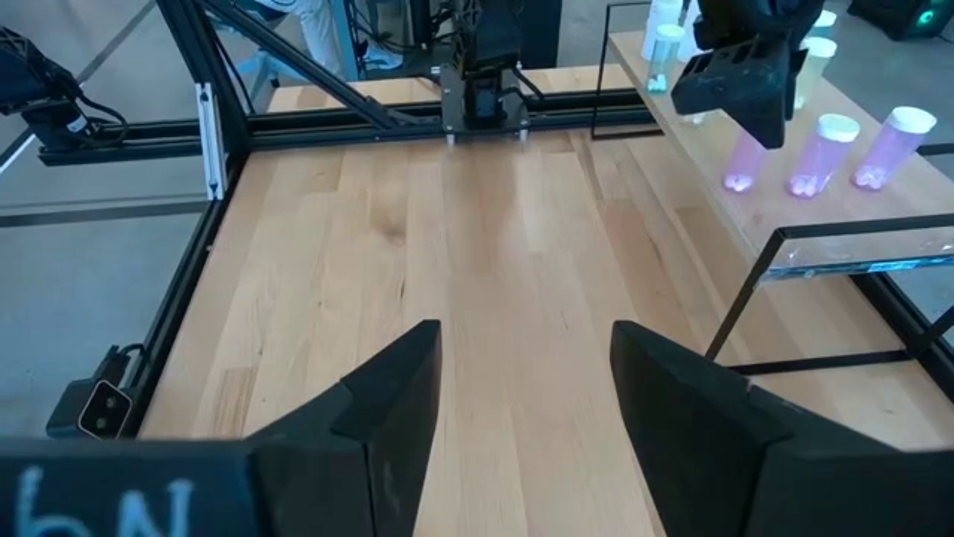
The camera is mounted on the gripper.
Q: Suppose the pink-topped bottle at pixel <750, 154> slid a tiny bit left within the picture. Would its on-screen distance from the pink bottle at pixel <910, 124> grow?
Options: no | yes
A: yes
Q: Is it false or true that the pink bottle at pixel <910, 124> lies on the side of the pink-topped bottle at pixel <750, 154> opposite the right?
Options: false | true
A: false
